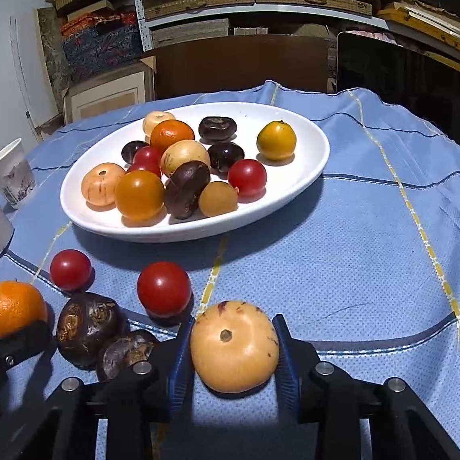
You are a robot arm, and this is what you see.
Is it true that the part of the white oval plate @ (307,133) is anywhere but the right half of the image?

No.

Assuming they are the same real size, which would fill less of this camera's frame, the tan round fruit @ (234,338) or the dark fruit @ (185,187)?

The dark fruit.

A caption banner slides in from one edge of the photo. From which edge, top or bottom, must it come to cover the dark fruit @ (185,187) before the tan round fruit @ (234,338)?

Top.

